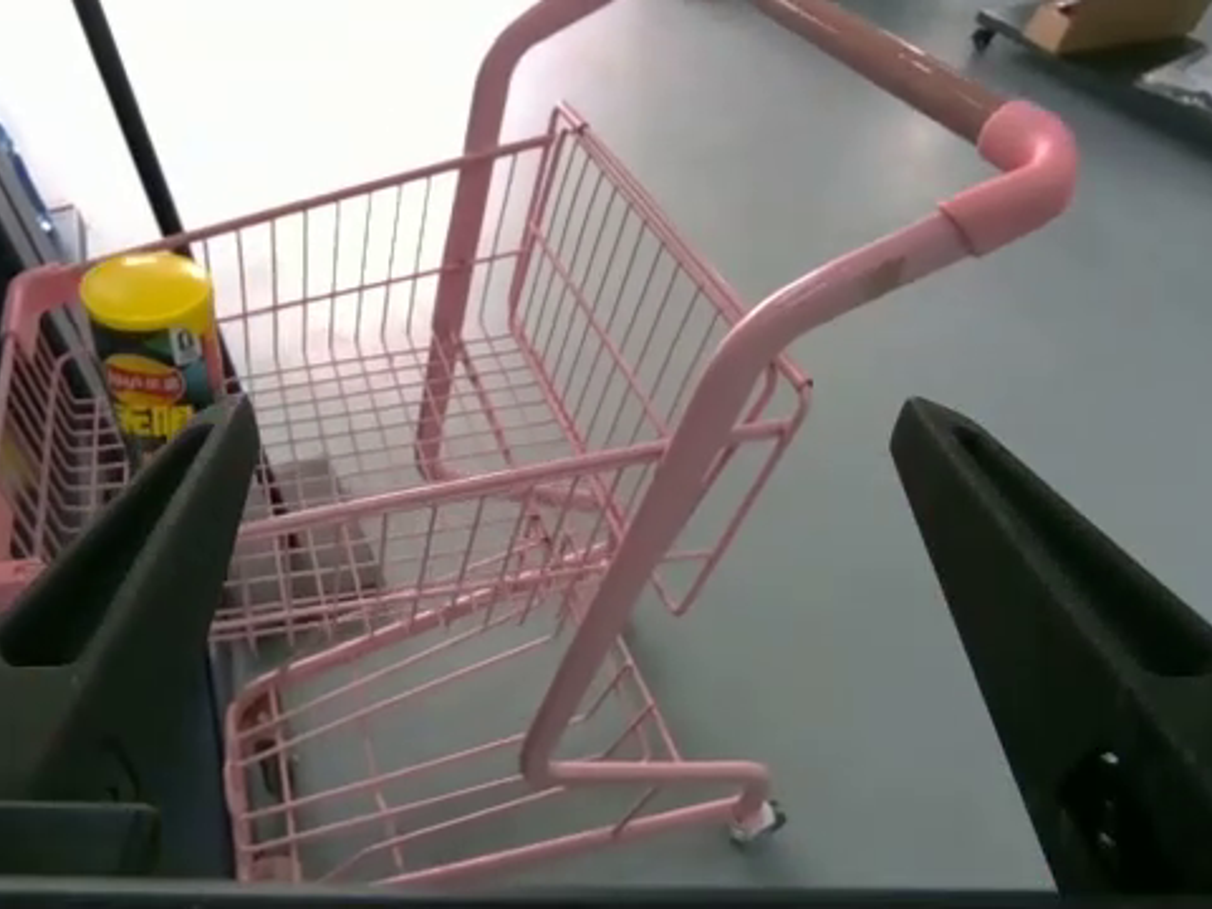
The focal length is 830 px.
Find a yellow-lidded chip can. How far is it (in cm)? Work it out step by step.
Position in the image: (147, 289)
Edge pixels: (101, 363), (213, 332)
Apparent size = √((213 − 101)² + (363 − 332)²) = 116 px
True size ≈ 6.4 cm
Distance from the camera = focal length × true size / apparent size = 830 × 6.4 / 116 = 45.8 cm
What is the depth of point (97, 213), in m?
2.04
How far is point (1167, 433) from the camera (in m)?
1.53
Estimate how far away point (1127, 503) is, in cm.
142.5
